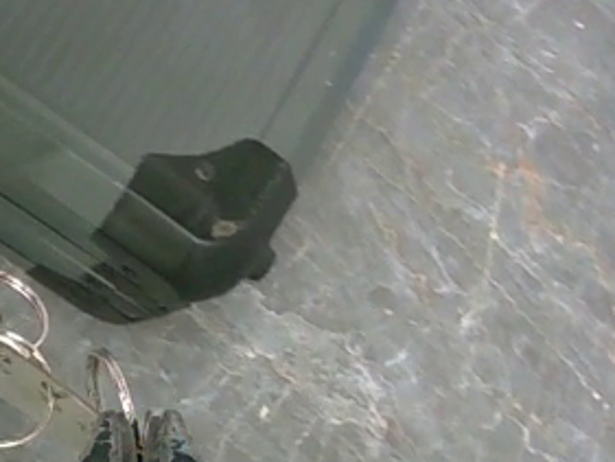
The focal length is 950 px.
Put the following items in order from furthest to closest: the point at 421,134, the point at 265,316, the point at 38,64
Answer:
the point at 421,134, the point at 265,316, the point at 38,64

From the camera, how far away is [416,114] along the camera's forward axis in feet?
1.48

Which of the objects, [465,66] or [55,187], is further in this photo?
[465,66]

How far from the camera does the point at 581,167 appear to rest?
48.8cm

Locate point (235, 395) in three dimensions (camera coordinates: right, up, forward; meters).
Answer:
(-0.030, -0.066, 0.378)

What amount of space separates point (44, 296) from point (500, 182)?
0.730 feet

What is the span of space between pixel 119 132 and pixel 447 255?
208mm

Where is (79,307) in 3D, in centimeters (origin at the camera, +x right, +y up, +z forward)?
(-8.6, -2.9, 34.8)

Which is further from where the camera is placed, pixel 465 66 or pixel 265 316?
pixel 465 66

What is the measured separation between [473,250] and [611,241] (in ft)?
0.26

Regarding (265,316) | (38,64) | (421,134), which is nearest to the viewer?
(38,64)

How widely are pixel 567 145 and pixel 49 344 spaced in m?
0.27

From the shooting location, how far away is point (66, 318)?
0.35 metres

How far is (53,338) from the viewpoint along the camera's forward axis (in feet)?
1.15

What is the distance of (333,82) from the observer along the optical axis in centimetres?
31.3

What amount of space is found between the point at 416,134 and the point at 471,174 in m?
0.03

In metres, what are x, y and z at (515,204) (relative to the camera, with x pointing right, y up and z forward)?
(0.094, 0.011, 0.464)

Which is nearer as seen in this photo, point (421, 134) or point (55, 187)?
point (55, 187)

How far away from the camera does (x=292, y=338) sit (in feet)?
1.30

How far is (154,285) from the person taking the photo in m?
0.29

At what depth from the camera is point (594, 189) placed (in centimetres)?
48.8

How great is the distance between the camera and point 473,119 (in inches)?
18.26

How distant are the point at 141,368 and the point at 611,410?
231 mm
